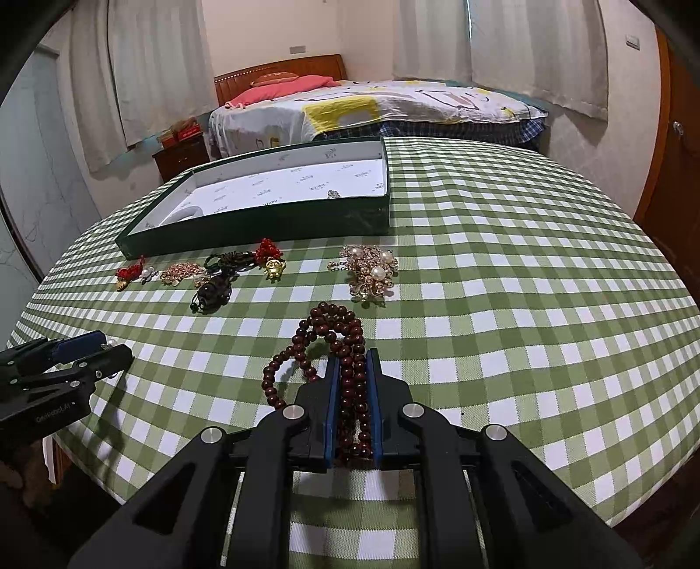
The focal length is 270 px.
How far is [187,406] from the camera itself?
0.124 meters

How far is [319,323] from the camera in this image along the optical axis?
0.427 feet

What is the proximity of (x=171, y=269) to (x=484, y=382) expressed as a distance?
26.7 cm

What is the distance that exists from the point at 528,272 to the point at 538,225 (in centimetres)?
8.5

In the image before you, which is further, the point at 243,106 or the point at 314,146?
the point at 243,106

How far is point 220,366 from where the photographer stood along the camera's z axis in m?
0.143

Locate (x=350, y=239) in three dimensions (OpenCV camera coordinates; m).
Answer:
(-0.003, -0.044, 0.217)

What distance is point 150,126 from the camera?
1.457 m

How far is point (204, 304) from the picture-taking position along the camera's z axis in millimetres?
172

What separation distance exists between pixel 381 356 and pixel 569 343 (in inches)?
4.72

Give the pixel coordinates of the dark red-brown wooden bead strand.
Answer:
(332,342)

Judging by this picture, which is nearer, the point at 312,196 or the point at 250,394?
the point at 250,394

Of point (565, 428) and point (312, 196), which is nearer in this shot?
point (565, 428)

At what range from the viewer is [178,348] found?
0.506 feet

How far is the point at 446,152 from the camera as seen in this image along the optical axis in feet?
1.241

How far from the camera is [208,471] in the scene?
0.156 feet

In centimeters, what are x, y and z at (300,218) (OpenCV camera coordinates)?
(-4.2, -6.0, 20.8)

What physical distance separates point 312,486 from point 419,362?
3.22 inches
